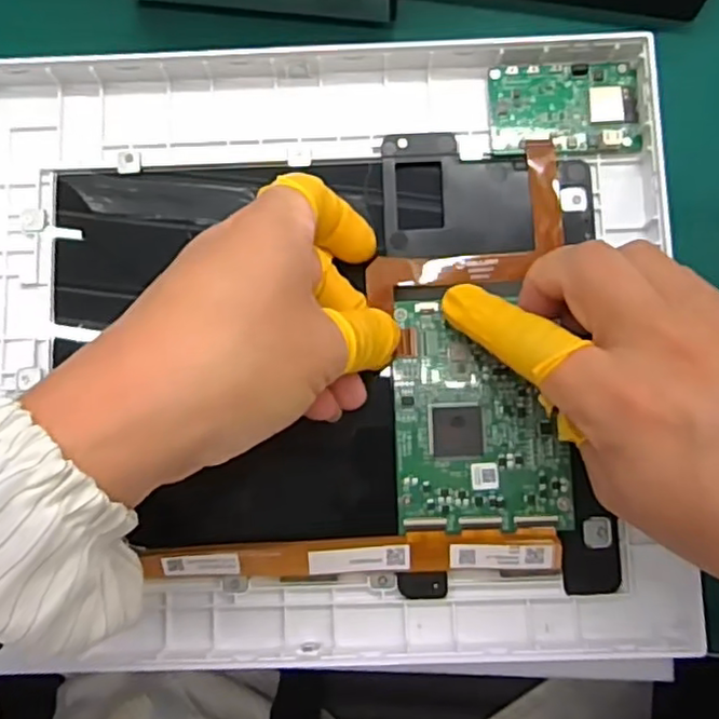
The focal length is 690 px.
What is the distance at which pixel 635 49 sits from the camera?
292 millimetres

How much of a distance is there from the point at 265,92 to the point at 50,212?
0.108 metres

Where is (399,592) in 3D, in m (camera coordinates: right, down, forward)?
(0.016, 0.093, 0.275)

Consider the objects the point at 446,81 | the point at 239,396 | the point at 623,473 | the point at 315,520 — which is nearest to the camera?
the point at 239,396

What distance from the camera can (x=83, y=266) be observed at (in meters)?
0.298

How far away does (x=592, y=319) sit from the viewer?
0.234 meters

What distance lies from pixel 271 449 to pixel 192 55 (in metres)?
0.207

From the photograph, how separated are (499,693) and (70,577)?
35.9cm

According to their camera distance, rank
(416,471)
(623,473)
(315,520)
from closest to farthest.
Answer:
(623,473)
(416,471)
(315,520)

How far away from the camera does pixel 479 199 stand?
29.4 centimetres

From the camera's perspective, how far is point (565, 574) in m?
0.274

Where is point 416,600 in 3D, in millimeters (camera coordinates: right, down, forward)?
(23, 97, 276)

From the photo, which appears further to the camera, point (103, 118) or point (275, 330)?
point (103, 118)

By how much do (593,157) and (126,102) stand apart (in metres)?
0.206

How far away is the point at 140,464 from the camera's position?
18.0cm

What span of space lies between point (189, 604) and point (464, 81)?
25.2 cm

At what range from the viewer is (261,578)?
0.278m

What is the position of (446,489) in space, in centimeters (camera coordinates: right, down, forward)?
(3.5, 5.2, 27.3)

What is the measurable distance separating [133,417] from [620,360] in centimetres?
14.9

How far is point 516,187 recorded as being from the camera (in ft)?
0.962

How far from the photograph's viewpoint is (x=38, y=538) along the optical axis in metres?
0.162

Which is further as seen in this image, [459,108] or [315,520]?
[315,520]
